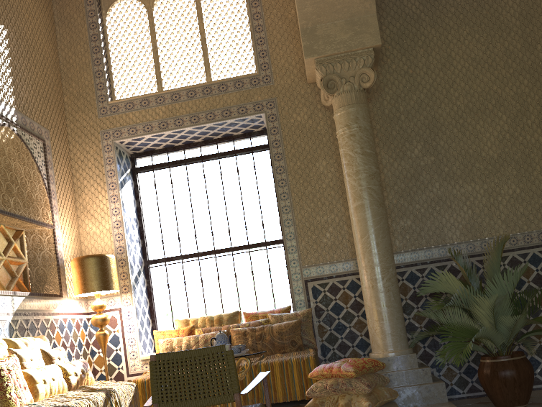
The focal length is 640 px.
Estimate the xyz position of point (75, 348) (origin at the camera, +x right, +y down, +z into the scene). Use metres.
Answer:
(-3.26, 2.41, 10.35)

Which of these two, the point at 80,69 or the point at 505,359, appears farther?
the point at 80,69

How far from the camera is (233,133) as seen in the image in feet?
40.5

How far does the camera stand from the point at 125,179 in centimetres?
1198

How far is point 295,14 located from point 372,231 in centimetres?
432

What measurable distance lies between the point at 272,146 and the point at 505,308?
477cm

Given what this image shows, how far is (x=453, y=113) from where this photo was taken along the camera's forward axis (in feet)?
36.5

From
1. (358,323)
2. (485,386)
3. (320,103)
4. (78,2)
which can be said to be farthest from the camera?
(78,2)

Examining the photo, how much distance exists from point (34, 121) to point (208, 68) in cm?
331

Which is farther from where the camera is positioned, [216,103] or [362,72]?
[216,103]

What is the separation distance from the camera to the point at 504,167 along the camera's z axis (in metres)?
10.9

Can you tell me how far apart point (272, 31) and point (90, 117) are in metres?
3.66

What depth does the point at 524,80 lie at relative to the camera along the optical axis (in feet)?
36.4

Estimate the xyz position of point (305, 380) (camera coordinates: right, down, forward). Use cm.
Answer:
(51, 263, 932)

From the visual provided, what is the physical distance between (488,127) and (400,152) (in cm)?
150

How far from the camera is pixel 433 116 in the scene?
11141 millimetres

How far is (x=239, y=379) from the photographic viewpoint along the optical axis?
24.4 ft

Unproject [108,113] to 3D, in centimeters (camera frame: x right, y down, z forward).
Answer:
(-298, -164, 1177)

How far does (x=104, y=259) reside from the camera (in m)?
10.3

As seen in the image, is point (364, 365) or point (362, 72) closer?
point (364, 365)

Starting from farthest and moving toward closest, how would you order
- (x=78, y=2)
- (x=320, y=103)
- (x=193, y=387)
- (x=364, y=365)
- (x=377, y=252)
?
1. (x=78, y=2)
2. (x=320, y=103)
3. (x=377, y=252)
4. (x=364, y=365)
5. (x=193, y=387)

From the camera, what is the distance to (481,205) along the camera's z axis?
10.8m

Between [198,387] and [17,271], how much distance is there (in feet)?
19.8
